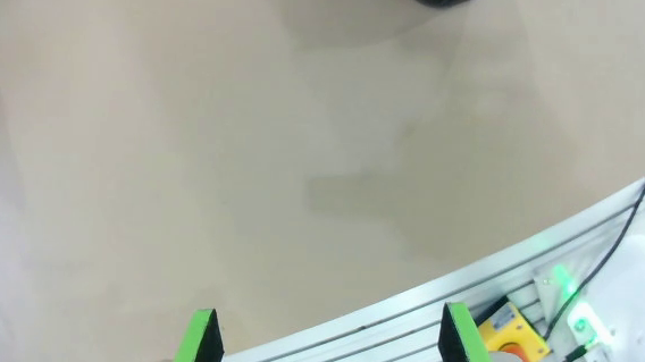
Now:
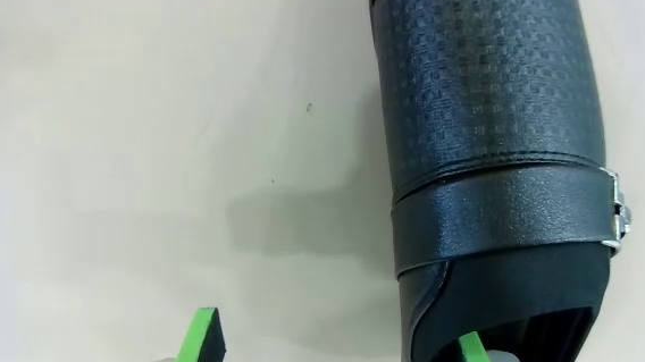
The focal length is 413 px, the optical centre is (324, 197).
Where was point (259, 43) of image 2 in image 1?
out of view
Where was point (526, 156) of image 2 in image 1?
out of view
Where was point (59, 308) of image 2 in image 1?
[146, 124]
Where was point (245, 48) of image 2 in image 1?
out of view
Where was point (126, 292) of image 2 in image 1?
[199, 66]
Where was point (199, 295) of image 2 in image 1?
[252, 36]
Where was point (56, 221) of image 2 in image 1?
[141, 39]
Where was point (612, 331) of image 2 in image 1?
out of view
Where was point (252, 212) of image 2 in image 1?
out of view
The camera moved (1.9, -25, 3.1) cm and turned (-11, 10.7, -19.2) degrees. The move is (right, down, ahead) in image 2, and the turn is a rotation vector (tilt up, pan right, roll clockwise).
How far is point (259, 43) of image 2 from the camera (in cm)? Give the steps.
Match in image 1: out of view, so can't triangulate
Depth ~ 16.6 cm
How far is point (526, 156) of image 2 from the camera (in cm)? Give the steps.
Match in image 1: out of view, so can't triangulate
Depth ~ 9.9 cm
